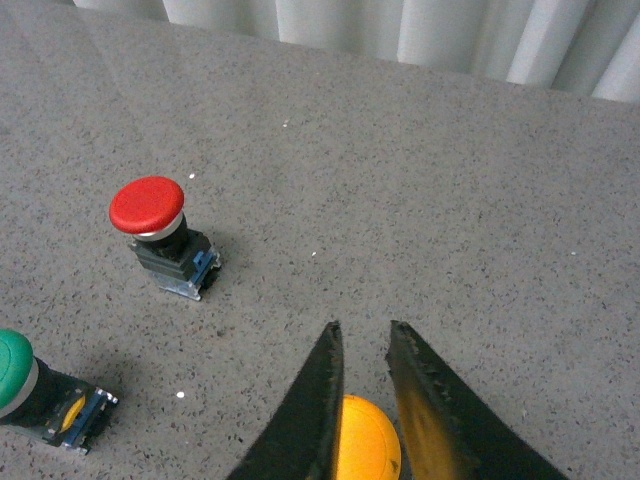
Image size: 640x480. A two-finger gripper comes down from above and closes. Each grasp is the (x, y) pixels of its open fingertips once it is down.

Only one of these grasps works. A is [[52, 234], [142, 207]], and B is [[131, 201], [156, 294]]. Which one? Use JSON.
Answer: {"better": "B", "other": "finger_hits_object"}

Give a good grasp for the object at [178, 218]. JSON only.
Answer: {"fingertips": [[113, 260], [212, 212]]}

